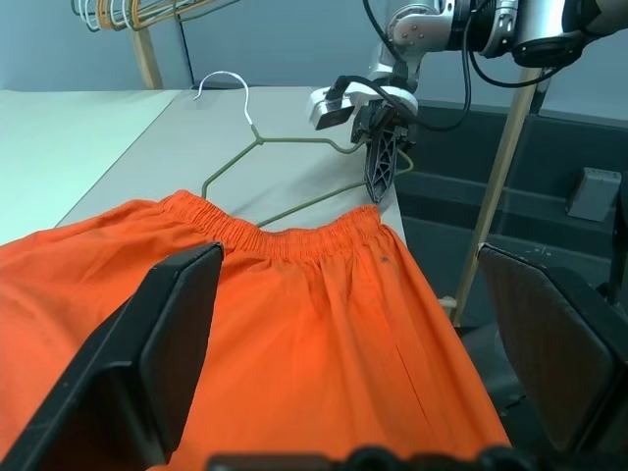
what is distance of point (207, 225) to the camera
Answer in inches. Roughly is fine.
Approx. 15 inches.
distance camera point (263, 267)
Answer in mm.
Approx. 336 millimetres.
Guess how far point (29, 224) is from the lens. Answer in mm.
Approx. 434 millimetres.
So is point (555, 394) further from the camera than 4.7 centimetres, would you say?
Yes.
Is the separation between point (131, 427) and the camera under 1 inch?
No.
